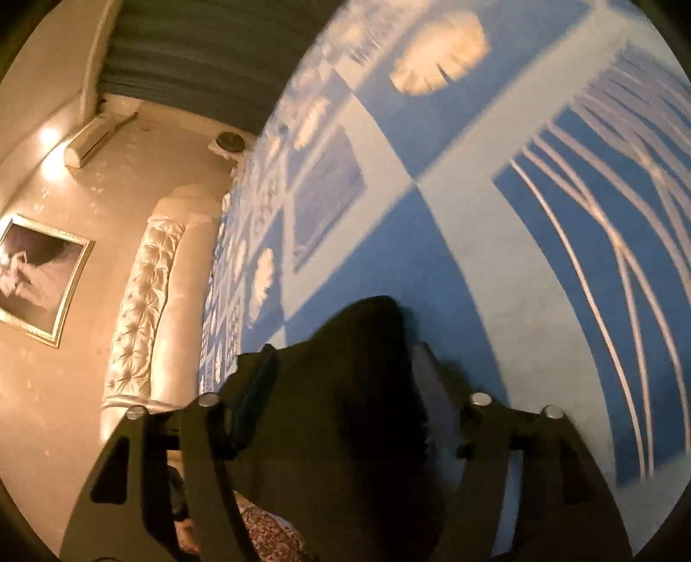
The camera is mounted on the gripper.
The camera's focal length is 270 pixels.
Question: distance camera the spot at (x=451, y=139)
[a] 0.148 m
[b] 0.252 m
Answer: [a]

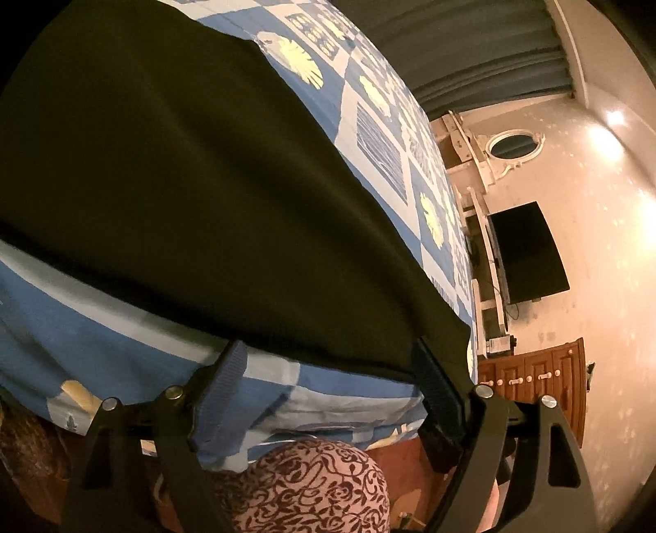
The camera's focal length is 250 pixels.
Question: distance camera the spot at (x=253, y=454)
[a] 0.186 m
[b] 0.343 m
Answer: [a]

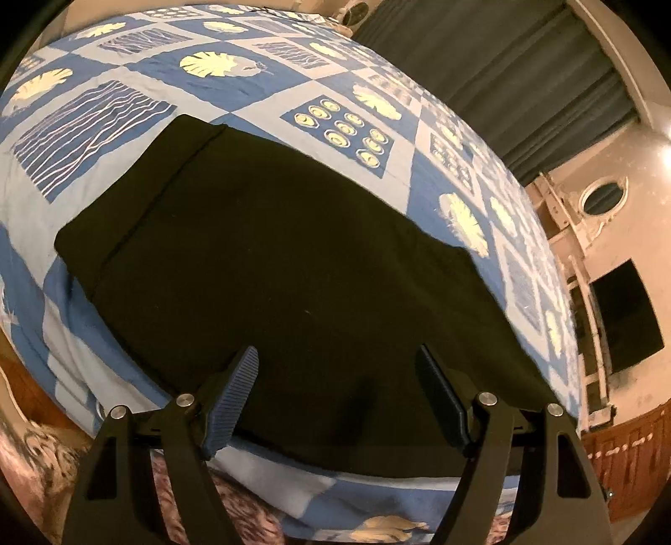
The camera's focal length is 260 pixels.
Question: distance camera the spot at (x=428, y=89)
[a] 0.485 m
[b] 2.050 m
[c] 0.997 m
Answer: [b]

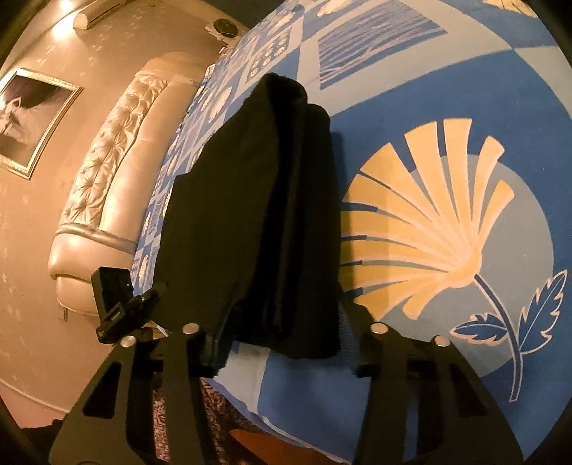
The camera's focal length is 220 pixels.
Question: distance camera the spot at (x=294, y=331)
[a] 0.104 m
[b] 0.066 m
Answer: [a]

